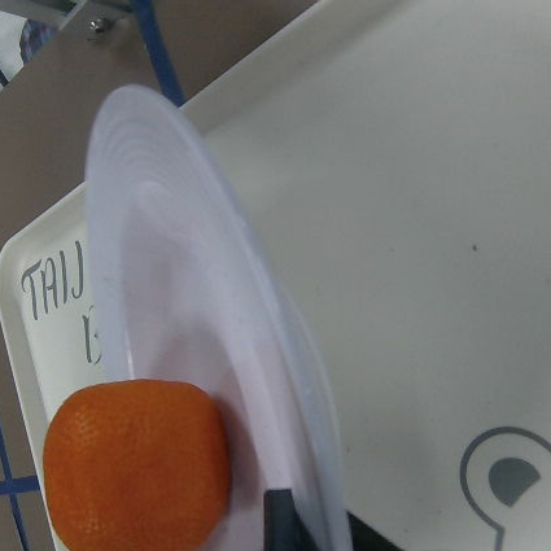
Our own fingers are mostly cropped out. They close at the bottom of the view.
forward gap from the fingertips along the tool axis to the orange: 32mm.
sideways move to the orange: 52mm to the left.
